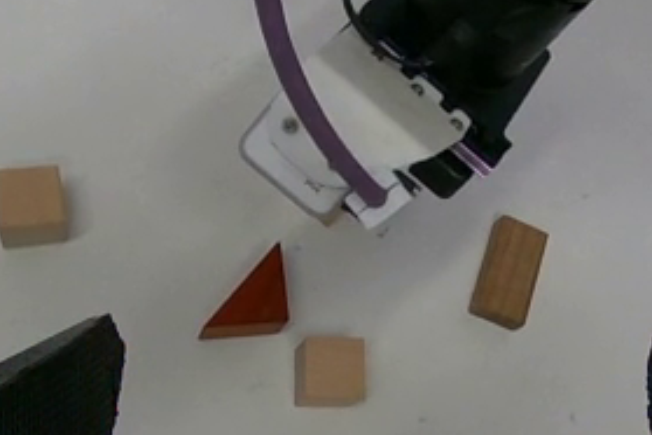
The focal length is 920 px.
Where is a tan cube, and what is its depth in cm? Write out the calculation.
Position in the image: (26, 195)
Opposite edges: (26, 168), (35, 245)
Size in the image = sqrt((35 - 26)^2 + (245 - 168)^2) = 78 px
Actual size ≈ 3.8 cm
Distance from the camera = focal length * actual size / size in the image = 920 * 3.8 / 78 = 44.8 cm
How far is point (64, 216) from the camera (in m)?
0.435
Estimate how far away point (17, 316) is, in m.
0.438
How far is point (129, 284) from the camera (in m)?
0.460
